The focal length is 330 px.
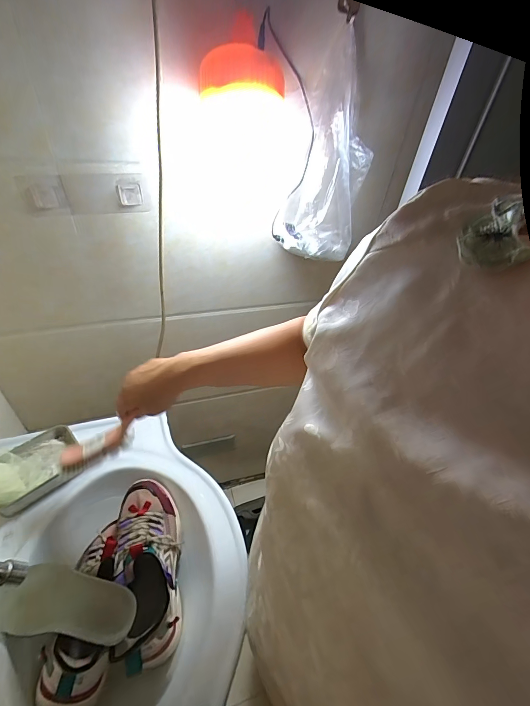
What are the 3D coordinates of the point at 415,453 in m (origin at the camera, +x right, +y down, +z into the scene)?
(0.074, 0.049, 0.162)

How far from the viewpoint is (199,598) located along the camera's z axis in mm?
499

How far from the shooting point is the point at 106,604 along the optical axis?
418 mm

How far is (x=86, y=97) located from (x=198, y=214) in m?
0.21

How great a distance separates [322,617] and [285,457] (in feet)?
0.31

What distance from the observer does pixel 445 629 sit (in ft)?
0.49

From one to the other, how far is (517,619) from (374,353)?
0.437 ft

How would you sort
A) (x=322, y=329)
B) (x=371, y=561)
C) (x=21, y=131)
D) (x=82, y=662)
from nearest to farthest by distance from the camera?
(x=371, y=561), (x=322, y=329), (x=82, y=662), (x=21, y=131)

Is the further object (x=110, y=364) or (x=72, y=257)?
(x=110, y=364)

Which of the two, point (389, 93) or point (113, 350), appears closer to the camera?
point (389, 93)

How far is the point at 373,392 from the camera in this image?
19.2cm

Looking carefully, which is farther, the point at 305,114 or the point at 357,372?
the point at 305,114

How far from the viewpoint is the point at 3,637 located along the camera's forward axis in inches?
16.66

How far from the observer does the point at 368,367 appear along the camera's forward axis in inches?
7.95

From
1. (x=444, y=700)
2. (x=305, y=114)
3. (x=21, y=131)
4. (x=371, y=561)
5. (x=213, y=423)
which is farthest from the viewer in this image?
(x=213, y=423)

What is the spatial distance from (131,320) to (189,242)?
0.21m

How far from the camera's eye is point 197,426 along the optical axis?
1.04 m

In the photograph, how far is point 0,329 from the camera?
0.63 m

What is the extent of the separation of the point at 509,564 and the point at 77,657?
0.50m

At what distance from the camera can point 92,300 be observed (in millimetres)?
645

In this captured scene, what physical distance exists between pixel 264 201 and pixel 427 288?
1.607 ft

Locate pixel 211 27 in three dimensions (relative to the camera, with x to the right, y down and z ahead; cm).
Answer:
(-7.5, -45.8, 46.6)

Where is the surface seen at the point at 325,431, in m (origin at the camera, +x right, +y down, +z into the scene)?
(0.039, 0.051, 0.213)
